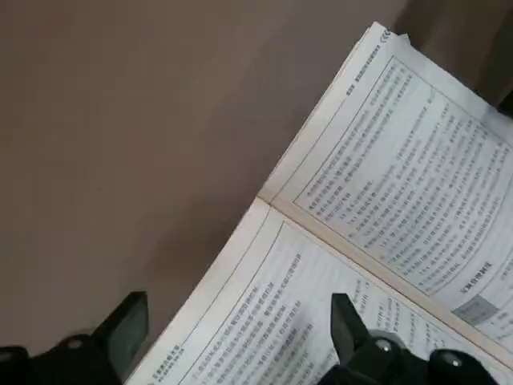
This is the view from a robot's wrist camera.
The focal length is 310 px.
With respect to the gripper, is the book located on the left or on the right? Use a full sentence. To reach the book, the hand has to go right.
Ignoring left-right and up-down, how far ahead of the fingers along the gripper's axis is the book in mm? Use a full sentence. Ignoring sideways offset, the book is ahead of the fingertips along the gripper's pointing direction by 59 mm.
